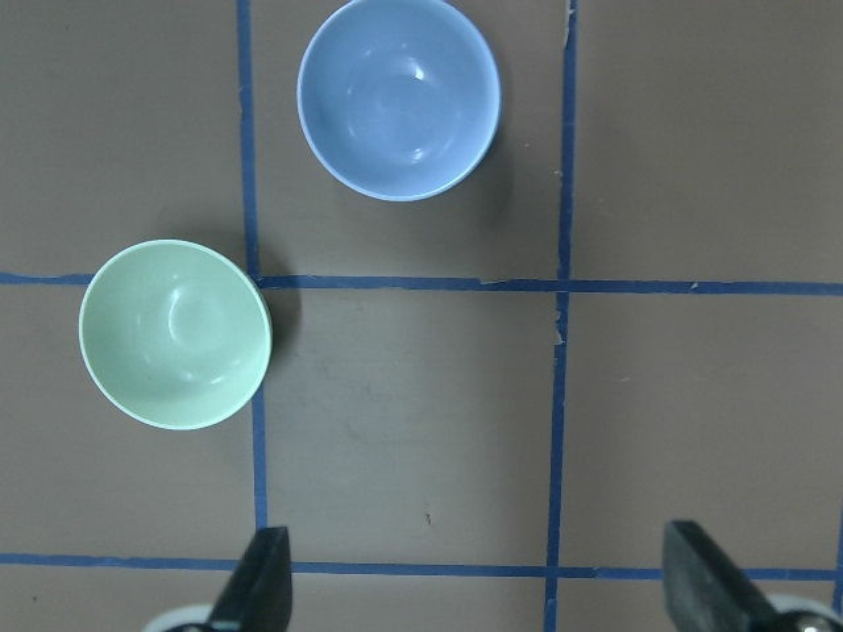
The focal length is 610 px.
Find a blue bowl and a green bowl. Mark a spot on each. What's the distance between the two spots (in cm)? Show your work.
Blue bowl: at (398, 96), depth ≈ 44.5 cm
Green bowl: at (175, 333), depth ≈ 46.9 cm
Gap across the image ≈ 24.4 cm
Depth gap = 46.9 - 44.5 = 2.4 cm
Total distance = √(gap across the image² + depth gap²) = √(24.4² + 2.4²) = 24.5 cm
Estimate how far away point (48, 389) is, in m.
0.489
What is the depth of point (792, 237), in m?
0.463
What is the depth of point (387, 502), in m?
0.498
